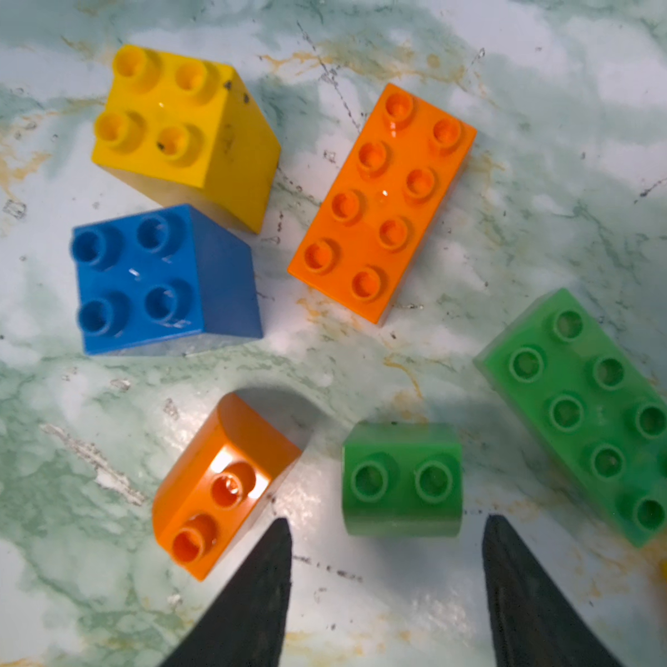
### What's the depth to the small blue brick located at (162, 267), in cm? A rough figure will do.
9 cm

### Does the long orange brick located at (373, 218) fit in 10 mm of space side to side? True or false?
False

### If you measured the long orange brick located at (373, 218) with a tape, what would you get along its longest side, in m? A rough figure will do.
0.06 m

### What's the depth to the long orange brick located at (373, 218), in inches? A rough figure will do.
4 in

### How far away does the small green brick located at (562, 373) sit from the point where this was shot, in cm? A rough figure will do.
11 cm

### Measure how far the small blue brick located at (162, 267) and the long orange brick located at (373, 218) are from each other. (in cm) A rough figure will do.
6 cm

